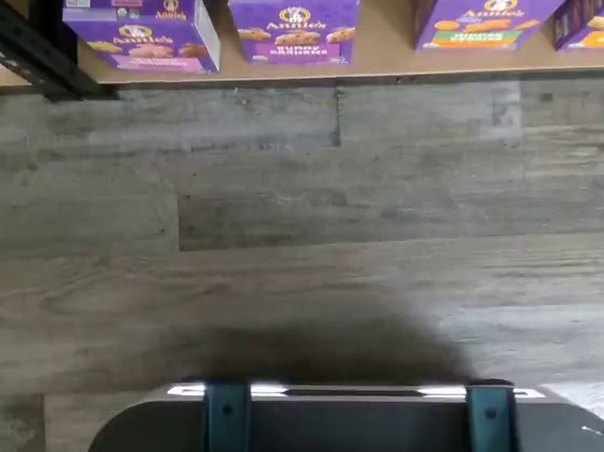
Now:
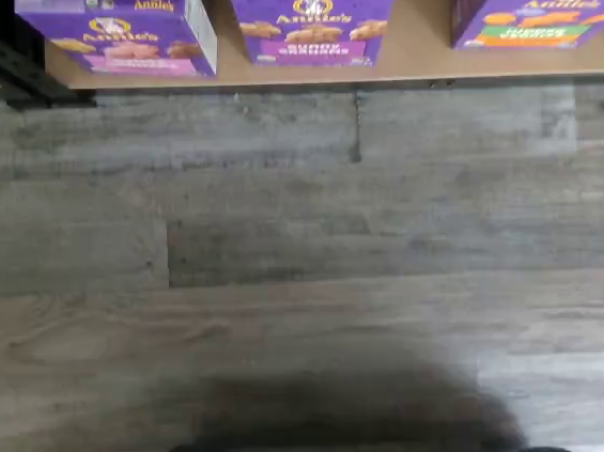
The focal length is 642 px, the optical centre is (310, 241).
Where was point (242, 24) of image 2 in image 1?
[239, 30]
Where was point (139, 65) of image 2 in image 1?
[156, 63]
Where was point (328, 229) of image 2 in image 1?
[313, 202]
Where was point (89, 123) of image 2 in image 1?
[113, 113]
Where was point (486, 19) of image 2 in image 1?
[437, 26]
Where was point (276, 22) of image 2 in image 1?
[266, 28]
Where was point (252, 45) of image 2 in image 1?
[249, 47]
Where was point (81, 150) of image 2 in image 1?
[106, 135]
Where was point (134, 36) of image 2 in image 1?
[153, 40]
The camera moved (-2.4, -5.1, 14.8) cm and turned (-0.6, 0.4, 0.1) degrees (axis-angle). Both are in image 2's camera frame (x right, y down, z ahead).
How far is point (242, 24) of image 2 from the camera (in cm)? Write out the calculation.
In image 1: (239, 30)
Lens distortion: small
Corrected for the turn = (239, 30) rotated by (0.6, -0.4, -0.1) degrees = (234, 22)
Parallax in x = 234 - 242 = -8 px, too small to triangulate
Depth by eye ~ 59.5 cm
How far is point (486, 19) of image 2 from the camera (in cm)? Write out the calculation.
In image 1: (437, 26)
Lens distortion: small
Corrected for the turn = (437, 26) rotated by (0.6, -0.4, -0.1) degrees = (432, 19)
Parallax in x = 432 - 486 = -54 px
Pixels from centre = 432 - 310 = 122 px
Depth = (focal length * move right - pixels from centre * move ahead) / parallax = (642 * (-2.4) - 122 * 14.8) / (-54) = (-1540.8 - 1805.6) / (-54) = -3346.4 / (-54) = 62.0 cm
